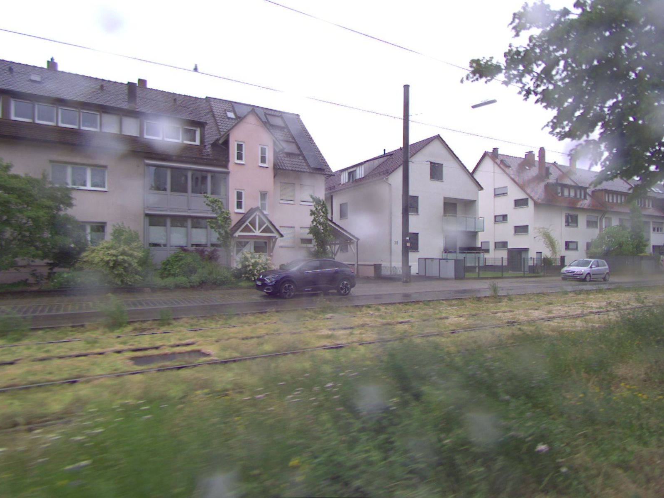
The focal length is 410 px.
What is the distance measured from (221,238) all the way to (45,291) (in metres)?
7.54

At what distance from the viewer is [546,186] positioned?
139ft

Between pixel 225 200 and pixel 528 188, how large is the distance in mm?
30473

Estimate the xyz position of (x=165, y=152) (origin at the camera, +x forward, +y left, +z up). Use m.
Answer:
(22.33, 9.16, 5.06)

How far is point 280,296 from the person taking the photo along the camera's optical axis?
15.8 metres

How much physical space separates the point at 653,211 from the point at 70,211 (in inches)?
2370

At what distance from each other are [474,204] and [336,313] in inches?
1130

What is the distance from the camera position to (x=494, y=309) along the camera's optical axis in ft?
37.0

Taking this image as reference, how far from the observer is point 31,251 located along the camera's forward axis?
1605 cm

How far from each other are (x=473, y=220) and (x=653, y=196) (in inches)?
1414

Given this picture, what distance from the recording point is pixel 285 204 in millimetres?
26181

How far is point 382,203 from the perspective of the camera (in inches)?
1235

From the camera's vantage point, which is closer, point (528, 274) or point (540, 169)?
point (528, 274)

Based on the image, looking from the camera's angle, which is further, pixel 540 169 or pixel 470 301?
pixel 540 169

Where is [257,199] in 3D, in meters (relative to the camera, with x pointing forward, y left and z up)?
(24.42, 4.45, 2.82)

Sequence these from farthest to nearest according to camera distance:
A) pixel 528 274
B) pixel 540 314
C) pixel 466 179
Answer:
pixel 466 179 > pixel 528 274 > pixel 540 314

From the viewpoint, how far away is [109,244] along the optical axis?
17950 mm

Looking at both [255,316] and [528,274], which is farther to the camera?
[528,274]

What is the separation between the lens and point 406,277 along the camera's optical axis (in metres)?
24.7

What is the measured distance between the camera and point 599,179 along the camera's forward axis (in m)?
5.05

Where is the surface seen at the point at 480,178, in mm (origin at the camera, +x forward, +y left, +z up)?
(44401, -16000, 7293)

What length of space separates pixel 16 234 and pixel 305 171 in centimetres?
1582

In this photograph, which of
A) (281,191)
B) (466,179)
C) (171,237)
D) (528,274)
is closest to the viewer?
(171,237)
